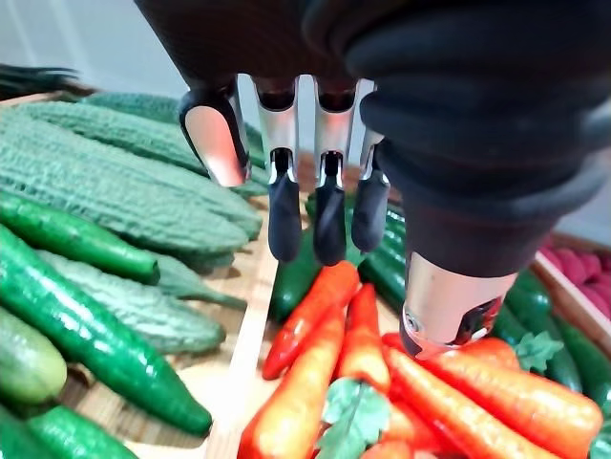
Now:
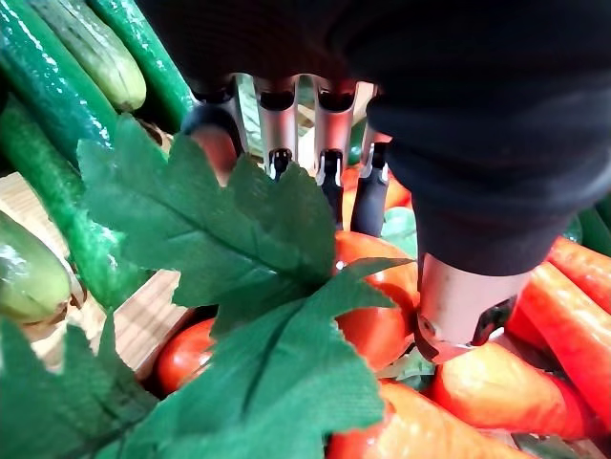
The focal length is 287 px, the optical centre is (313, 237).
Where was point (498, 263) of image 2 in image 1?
on the gripper
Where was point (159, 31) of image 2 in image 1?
on the gripper
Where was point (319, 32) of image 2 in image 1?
on the gripper
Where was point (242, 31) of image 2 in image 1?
on the gripper
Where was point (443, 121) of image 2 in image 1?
on the gripper
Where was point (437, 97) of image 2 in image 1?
on the gripper
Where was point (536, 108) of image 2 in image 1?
on the gripper
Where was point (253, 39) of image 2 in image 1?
on the gripper
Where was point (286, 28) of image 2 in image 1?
on the gripper
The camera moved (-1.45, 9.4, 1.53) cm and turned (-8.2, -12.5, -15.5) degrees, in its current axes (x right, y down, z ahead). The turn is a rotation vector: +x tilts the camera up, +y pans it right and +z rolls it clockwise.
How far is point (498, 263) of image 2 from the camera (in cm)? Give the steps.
In image 1: it moves with the camera, so can't triangulate
Depth by eye: about 6.4 cm
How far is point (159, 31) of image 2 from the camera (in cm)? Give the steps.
In image 1: it moves with the camera, so can't triangulate
Depth by eye: about 7.2 cm
